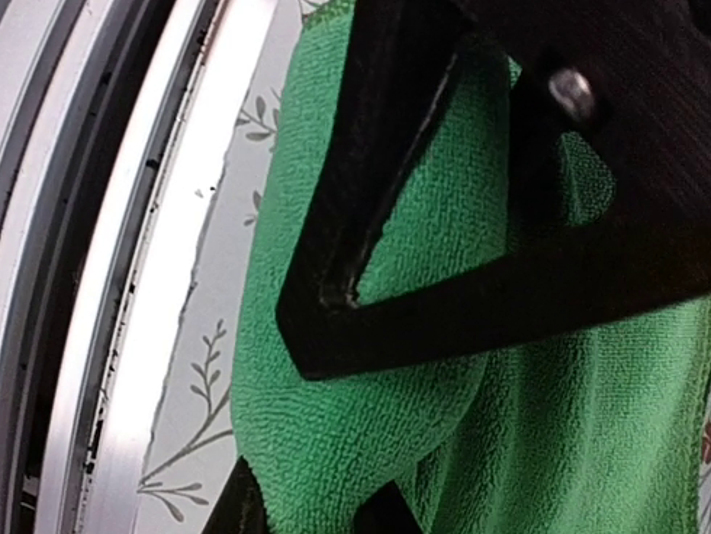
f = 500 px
how much do we shift the wrist sideways to center the fingers on the green towel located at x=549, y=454
Report lengths in m. Answer in JSON. Count right as positive.

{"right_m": 0.059}

